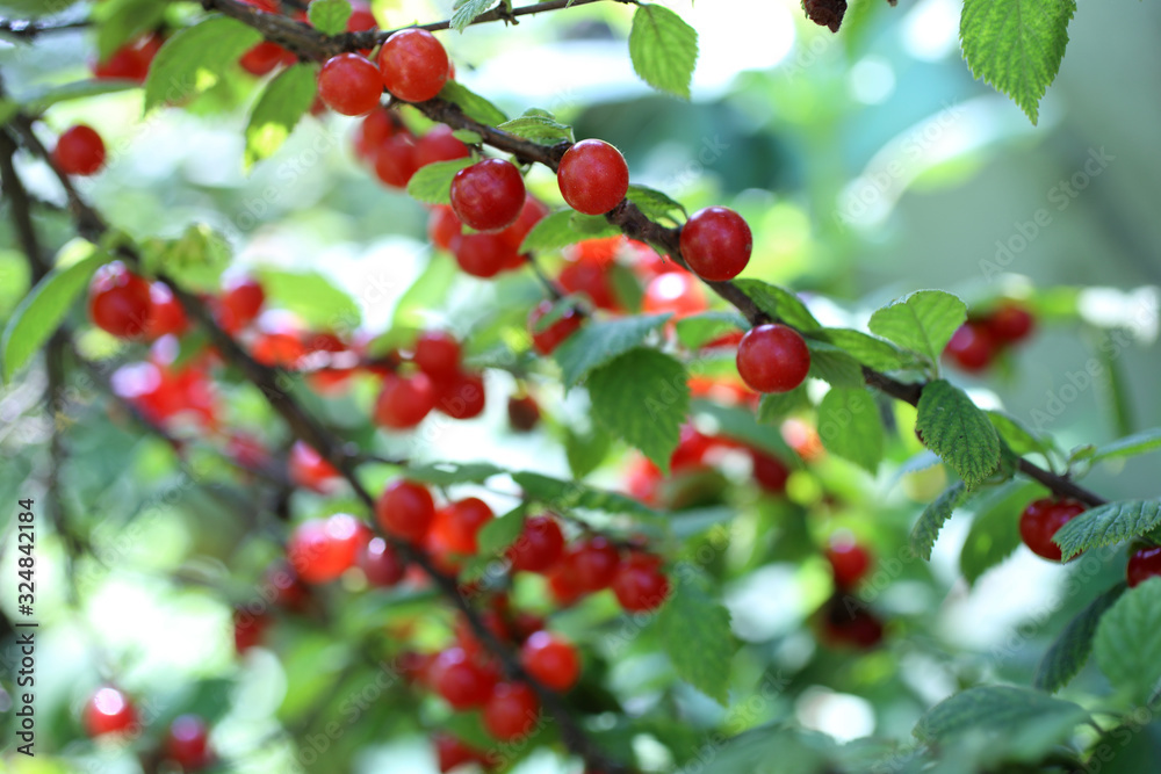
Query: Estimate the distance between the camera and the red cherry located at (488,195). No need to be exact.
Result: 228 millimetres
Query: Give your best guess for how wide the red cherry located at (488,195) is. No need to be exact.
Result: 12 millimetres
